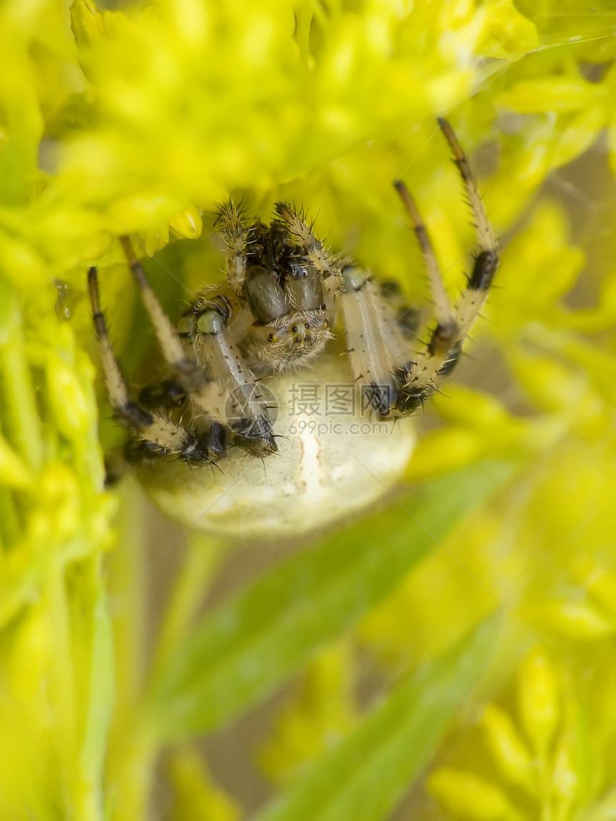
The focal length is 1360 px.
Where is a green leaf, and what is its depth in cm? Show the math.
Location: (304, 605)
Edge pixels: (152, 721), (509, 464)
Size in the image = √((509 − 152)² + (721 − 464)²) = 440 px
Real size ≈ 1.9 cm
Depth = focal length × real size ÷ size in the image = 1360 × 1.9 ÷ 440 = 5.9 cm
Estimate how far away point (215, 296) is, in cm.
5.7
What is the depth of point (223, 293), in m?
0.06
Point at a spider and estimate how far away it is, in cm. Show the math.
Location: (268, 362)
Edge pixels: (144, 484), (485, 221)
Size in the image = √((485 − 144)² + (484 − 221)²) = 431 px
Real size ≈ 1.8 cm
Depth = focal length × real size ÷ size in the image = 1360 × 1.8 ÷ 431 = 5.7 cm
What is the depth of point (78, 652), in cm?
4.8
